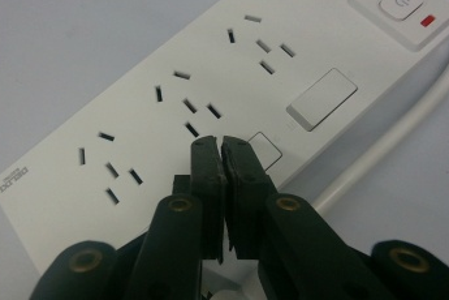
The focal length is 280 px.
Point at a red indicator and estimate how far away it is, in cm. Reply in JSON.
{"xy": [430, 17], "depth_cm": 12.1}
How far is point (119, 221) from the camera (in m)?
0.115
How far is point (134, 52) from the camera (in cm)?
16.5
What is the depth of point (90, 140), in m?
0.126
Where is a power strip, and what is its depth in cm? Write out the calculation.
Location: (283, 63)
Endpoints: (172, 38), (284, 183)
Apparent size = √((284 - 172)² + (183 - 38)²) = 183 px
Physical size ≈ 8.4 cm
Depth = focal length × physical size / apparent size = 280 × 8.4 / 183 = 12.9 cm
